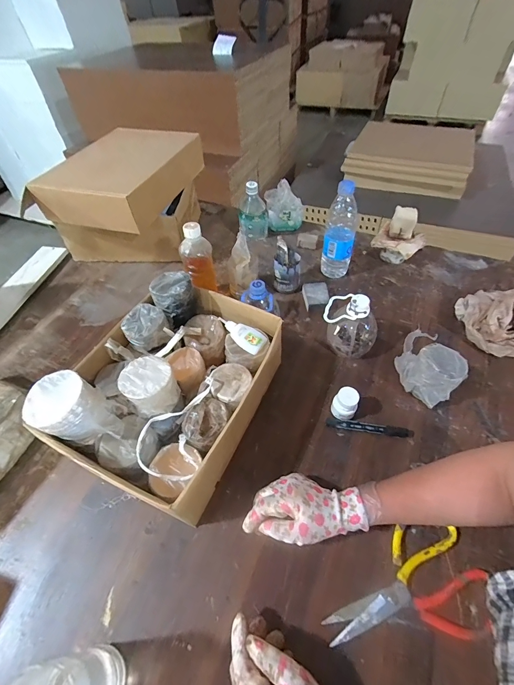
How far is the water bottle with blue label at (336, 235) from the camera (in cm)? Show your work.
Edges: (348, 179), (333, 279)
Physical size across the line of sight ~ 23.1 cm
Size in pixels = sqrt((348 - 333)**2 + (279 - 179)**2) = 101 px
Focal length ~ 310 px
Depth = focal length * physical size / size in pixels = 310 * 23.1 / 101 = 70.9 cm
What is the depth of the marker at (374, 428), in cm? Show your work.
Edges: (325, 422), (413, 434)
Physical size across the line of sight ~ 14.6 cm
Size in pixels = sqrt((413 - 325)**2 + (434 - 422)**2) = 89 px
Depth = focal length * physical size / size in pixels = 310 * 14.6 / 89 = 50.9 cm
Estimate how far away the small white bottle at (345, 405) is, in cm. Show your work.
Edges: (345, 386), (345, 420)
Physical size across the line of sight ~ 5.7 cm
Size in pixels = 420 - 386 = 34 px
Depth = focal length * physical size / size in pixels = 310 * 5.7 / 34 = 52.0 cm
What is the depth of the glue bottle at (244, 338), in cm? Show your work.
Edges: (219, 318), (264, 345)
Physical size across the line of sight ~ 9.2 cm
Size in pixels = sqrt((264 - 219)**2 + (345 - 318)**2) = 52 px
Depth = focal length * physical size / size in pixels = 310 * 9.2 / 52 = 54.8 cm
